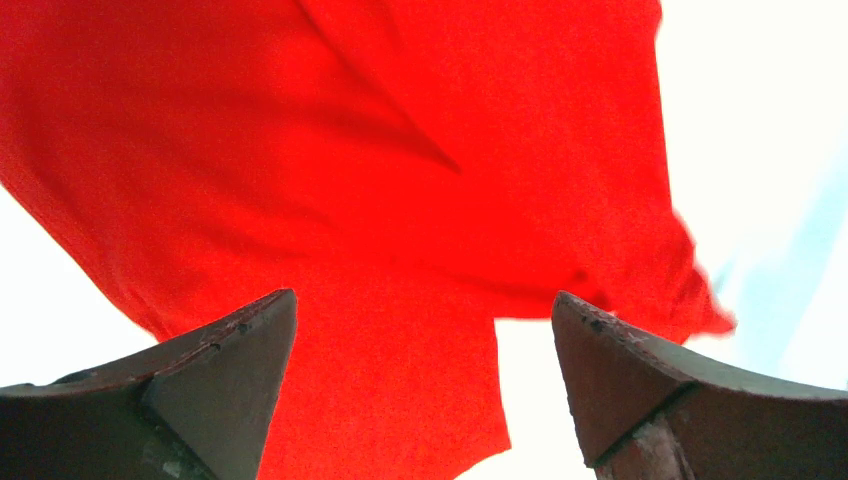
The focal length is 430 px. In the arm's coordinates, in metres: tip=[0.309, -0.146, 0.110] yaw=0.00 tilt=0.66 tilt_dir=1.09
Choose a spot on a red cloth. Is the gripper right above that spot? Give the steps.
Red cloth: at (400, 181)
Spot straight below the gripper: (361, 229)
Offset right in the image ≈ 0.023 m
Offset up in the image ≈ 0.025 m
Image right, in the arm's axes = (cos(yaw), sin(yaw)) = (cos(0.00), sin(0.00)) = (1.000, 0.000)
Image up, in the arm's axes = (-sin(yaw), cos(yaw)) = (0.000, 1.000)
Move = offset right * image right + offset up * image up = 0.023 * (1.000, 0.000) + 0.025 * (0.000, 1.000) = (0.023, 0.025) m
Goal = tip + move = (0.309, -0.146) + (0.023, 0.025) = (0.332, -0.121) m
Length of the move = sqrt(0.023^2 + 0.025^2) = 0.034 m
Lined up (within 0.02 m)? 0.034 >= 0.02, so no
